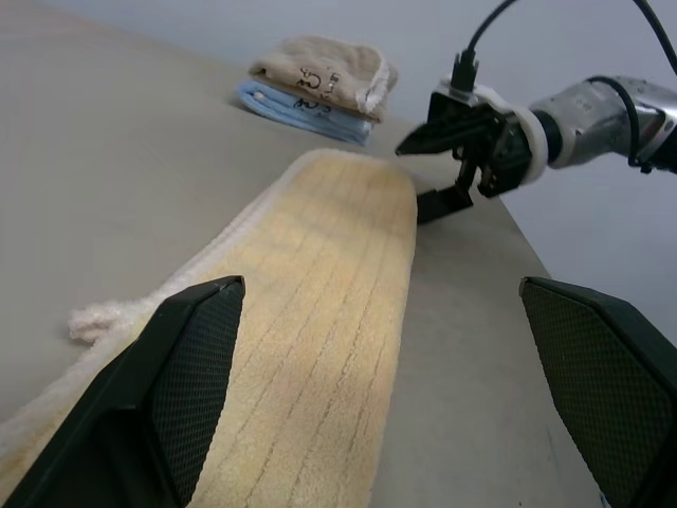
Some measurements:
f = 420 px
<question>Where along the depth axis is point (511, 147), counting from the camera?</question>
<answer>303 mm</answer>
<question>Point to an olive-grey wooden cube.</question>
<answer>Not found</answer>
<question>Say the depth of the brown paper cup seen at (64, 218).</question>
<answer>Not in the image</answer>
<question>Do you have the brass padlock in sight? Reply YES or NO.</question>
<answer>NO</answer>
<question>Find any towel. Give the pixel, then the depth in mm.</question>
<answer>(316, 275), 230 mm</answer>
